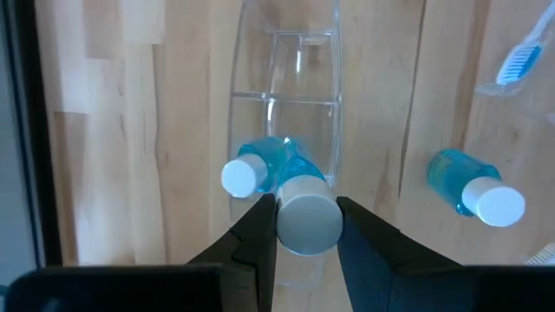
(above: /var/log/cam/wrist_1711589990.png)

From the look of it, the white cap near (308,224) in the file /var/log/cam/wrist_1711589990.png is ninety-two millimetres from the camera.
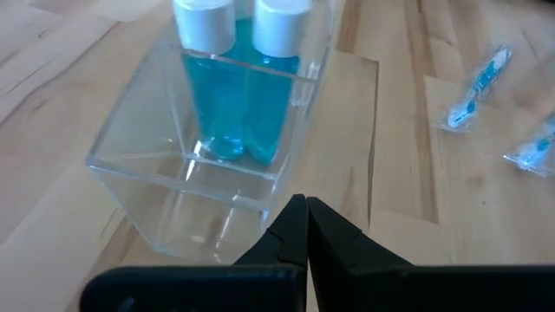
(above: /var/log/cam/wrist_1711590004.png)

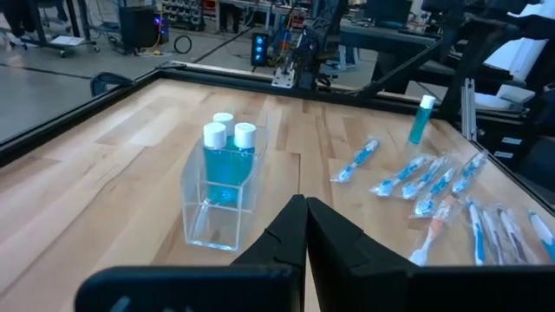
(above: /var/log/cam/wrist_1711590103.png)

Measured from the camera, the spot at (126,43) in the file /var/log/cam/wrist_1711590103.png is three thousand fifty-seven millimetres away.
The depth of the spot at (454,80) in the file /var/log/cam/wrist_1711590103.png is six hundred five millimetres.
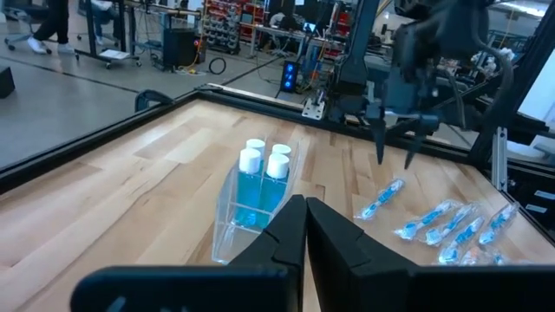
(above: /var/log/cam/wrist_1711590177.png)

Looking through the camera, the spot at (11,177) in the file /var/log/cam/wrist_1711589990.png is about two hundred sixty-three millimetres away.
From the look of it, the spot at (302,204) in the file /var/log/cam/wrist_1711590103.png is ninety-seven millimetres from the camera.
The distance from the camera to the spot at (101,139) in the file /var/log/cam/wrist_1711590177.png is four hundred millimetres.
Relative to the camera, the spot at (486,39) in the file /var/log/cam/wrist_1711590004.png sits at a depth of two hundred ninety-six millimetres.
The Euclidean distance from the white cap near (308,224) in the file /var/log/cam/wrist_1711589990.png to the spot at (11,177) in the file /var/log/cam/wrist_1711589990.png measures three hundred fourteen millimetres.
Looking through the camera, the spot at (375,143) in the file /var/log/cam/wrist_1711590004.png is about one hundred eighty-four millimetres away.
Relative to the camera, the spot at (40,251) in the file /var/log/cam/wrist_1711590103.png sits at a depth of two hundred twenty millimetres.
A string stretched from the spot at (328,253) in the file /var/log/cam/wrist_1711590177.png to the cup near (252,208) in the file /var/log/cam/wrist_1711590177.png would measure two hundred twenty-nine millimetres.
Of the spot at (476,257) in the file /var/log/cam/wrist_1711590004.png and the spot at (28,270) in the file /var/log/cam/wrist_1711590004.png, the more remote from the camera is the spot at (476,257) in the file /var/log/cam/wrist_1711590004.png.
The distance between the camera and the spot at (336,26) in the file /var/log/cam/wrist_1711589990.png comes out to one hundred eighty-five millimetres.
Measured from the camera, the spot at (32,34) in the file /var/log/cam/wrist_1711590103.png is two thousand eight hundred eighty-six millimetres away.
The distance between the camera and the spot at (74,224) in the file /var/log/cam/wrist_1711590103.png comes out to two hundred forty-six millimetres.
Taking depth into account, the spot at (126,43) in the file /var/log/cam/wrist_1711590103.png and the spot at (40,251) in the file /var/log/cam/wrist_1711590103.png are three thousand four hundred seventy-three millimetres apart.
